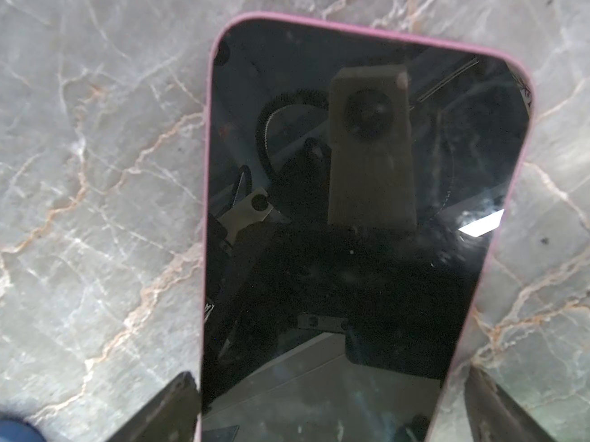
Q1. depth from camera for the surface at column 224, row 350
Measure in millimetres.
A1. 97 millimetres.

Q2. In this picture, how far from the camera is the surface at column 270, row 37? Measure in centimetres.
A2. 7.1 centimetres.

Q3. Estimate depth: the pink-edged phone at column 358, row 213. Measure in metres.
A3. 0.078 metres.

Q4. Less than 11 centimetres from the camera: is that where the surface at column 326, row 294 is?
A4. Yes.

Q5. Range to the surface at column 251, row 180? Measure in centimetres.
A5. 8.1 centimetres.

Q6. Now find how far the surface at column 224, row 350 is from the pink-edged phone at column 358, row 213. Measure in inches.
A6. 2.3 inches.

